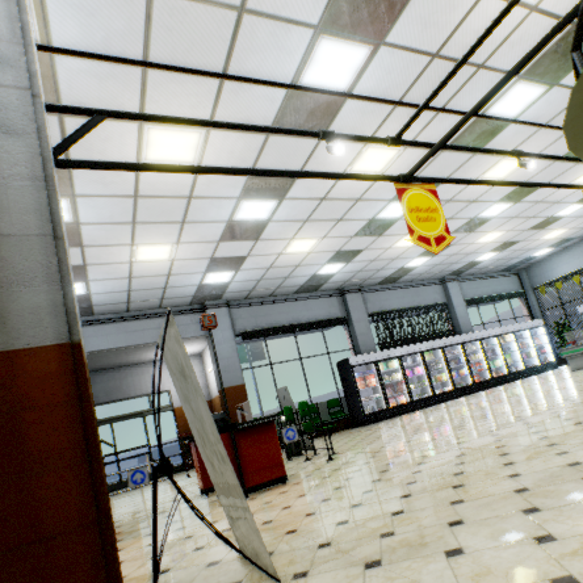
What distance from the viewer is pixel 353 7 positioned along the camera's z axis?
16.2ft

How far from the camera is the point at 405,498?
10.6 feet

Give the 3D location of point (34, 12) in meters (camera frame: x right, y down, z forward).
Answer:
(-2.31, -2.51, 4.40)

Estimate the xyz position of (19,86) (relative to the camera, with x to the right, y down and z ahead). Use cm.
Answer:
(-158, -118, 279)

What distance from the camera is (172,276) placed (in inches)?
434

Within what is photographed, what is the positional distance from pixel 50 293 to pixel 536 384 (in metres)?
12.8

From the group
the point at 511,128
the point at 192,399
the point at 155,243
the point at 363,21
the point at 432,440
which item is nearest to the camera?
the point at 192,399

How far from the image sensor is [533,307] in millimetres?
19204

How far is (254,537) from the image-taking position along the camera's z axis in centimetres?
241

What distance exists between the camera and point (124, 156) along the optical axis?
648 centimetres

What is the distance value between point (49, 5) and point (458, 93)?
210 inches

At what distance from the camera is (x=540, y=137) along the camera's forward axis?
8.39m

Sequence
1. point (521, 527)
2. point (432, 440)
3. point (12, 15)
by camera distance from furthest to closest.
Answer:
point (432, 440), point (12, 15), point (521, 527)

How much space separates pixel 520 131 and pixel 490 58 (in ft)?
8.36

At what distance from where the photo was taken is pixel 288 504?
13.9ft

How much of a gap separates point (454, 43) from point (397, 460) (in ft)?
18.0

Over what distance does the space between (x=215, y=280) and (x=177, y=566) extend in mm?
9232

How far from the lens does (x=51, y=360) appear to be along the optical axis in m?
2.29

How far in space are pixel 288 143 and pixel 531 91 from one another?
409cm

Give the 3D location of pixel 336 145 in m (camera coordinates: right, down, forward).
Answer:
(0.43, -1.30, 3.95)

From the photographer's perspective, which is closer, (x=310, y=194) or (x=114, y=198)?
(x=114, y=198)

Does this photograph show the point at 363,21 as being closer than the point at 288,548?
No

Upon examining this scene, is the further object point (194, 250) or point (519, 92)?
point (194, 250)
